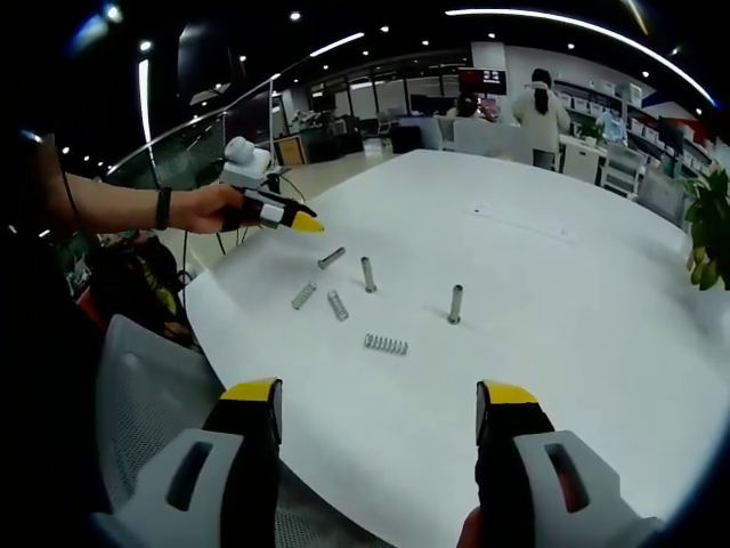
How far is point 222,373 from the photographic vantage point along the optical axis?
27.9 centimetres

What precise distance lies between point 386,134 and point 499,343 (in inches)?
214.91

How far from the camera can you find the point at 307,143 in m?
4.367

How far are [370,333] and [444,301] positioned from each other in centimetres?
11.2

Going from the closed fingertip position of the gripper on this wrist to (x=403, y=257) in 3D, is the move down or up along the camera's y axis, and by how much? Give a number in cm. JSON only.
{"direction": "up", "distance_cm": 10.0}

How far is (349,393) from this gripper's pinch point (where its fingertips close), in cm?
14.0

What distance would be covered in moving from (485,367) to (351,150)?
17.649 ft

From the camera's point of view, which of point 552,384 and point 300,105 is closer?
point 552,384

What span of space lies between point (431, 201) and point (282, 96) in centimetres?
621.3

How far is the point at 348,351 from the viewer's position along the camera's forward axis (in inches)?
11.41

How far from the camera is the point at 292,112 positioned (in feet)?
15.391

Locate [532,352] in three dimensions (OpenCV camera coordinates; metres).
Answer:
(0.193, 0.089, 0.240)

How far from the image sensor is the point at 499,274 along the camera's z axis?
35.1 cm

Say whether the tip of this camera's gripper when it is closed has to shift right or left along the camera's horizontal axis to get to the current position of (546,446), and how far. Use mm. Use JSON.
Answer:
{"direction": "right", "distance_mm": 48}

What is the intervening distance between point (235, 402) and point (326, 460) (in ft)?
0.571

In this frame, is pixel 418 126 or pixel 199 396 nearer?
pixel 199 396

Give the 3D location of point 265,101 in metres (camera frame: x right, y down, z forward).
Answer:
(-0.266, -0.435, 0.426)

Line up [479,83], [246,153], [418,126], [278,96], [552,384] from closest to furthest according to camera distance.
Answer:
[552,384] < [246,153] < [479,83] < [418,126] < [278,96]

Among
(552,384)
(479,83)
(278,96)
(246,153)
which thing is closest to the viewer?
(552,384)

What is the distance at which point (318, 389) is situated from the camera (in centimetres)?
25.3

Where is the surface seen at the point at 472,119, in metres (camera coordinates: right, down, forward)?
(0.864, -1.402, 1.653)

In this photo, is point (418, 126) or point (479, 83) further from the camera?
point (418, 126)

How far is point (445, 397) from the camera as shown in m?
0.225

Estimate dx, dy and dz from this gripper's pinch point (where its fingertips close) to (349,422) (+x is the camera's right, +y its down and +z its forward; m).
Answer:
(-0.030, 0.088, 0.094)

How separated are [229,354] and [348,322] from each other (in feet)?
0.625

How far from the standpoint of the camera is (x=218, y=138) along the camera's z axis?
4.160 m

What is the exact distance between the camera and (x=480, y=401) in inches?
3.49
